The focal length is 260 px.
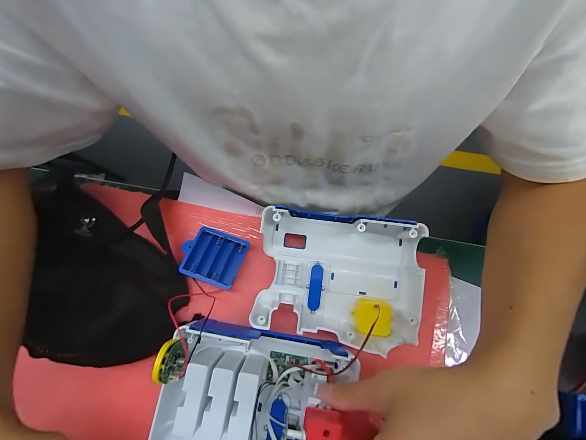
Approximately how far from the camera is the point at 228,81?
0.197 metres

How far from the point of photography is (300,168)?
1.056 ft

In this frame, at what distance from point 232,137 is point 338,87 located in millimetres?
121

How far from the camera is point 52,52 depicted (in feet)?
0.601

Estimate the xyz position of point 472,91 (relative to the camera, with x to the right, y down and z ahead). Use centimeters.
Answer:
(13.6, -9.7, 20.0)

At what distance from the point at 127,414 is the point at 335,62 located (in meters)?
0.400

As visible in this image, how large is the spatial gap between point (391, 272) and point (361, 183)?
0.381 ft

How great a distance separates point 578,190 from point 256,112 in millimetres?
274

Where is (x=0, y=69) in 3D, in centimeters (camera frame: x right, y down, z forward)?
(-19.5, -10.0, 17.5)

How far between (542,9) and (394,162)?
6.14 inches

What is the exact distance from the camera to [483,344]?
0.183 metres

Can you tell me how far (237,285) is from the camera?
1.088 feet

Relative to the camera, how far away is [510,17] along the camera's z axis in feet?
0.526

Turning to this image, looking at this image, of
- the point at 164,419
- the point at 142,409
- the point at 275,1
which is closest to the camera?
the point at 275,1

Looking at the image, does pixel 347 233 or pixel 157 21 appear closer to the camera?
pixel 157 21

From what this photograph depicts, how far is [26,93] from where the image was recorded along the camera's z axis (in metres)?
0.193

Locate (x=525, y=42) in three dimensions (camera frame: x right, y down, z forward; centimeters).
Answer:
(14.9, -11.3, 16.8)

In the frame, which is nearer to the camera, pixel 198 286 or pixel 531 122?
pixel 531 122

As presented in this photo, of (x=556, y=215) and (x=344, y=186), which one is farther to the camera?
(x=344, y=186)

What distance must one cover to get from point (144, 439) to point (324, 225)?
30.8 centimetres

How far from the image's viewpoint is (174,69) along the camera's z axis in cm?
19.2

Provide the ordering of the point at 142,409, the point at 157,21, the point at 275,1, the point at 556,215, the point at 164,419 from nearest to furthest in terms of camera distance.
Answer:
the point at 275,1 < the point at 157,21 < the point at 556,215 < the point at 164,419 < the point at 142,409

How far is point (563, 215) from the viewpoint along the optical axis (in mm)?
205
